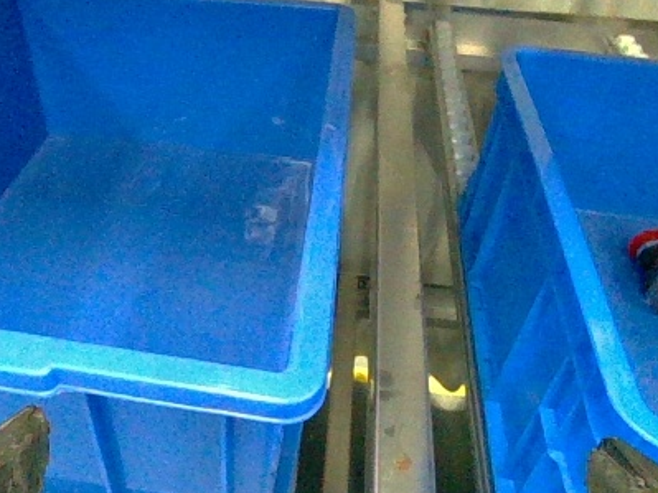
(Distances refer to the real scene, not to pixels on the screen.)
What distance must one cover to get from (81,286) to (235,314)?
0.14 metres

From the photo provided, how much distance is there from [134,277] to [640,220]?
20.40 inches

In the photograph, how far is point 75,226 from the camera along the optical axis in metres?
0.62

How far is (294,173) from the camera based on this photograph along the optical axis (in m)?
0.73

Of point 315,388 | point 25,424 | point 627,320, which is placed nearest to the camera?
point 25,424

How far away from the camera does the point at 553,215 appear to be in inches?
16.33

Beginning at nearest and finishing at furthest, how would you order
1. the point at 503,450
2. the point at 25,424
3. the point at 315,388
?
the point at 25,424
the point at 315,388
the point at 503,450

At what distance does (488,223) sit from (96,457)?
35.9 centimetres

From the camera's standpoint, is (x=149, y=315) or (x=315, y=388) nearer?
(x=315, y=388)

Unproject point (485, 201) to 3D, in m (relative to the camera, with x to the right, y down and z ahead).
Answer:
(0.131, -0.037, 0.581)

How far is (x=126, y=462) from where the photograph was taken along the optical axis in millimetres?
350

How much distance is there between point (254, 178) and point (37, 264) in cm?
24.8

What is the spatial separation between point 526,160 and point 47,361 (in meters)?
0.36

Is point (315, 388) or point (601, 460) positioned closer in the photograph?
point (601, 460)

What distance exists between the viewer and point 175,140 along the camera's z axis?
2.422 ft

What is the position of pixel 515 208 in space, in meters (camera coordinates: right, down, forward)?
(0.137, -0.027, 0.509)

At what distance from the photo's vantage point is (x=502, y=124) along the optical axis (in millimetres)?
575

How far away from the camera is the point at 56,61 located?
2.268ft

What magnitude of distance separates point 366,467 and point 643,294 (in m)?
0.35

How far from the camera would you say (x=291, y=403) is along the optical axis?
27.5 cm

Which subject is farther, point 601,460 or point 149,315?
point 149,315

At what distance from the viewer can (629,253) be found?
0.67 metres

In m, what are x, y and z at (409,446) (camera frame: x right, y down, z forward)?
(0.050, 0.125, 0.413)
